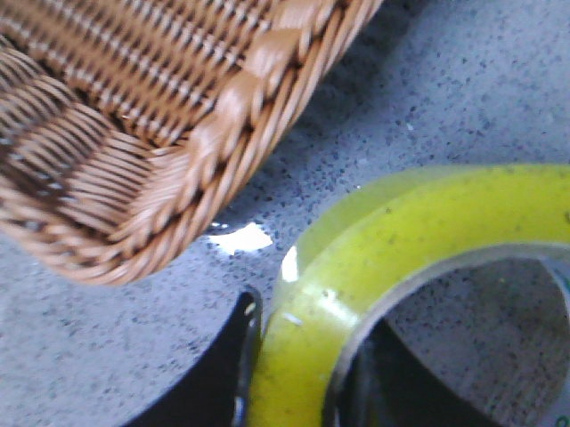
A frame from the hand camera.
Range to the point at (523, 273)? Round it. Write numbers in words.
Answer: Eighteen centimetres.
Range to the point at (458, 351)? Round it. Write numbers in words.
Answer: Nineteen centimetres.
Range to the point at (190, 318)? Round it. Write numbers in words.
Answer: Twenty centimetres.
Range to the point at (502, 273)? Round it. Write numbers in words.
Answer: Nineteen centimetres.
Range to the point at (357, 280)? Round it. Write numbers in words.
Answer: Eight centimetres.
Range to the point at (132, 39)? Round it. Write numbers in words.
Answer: Nineteen centimetres.
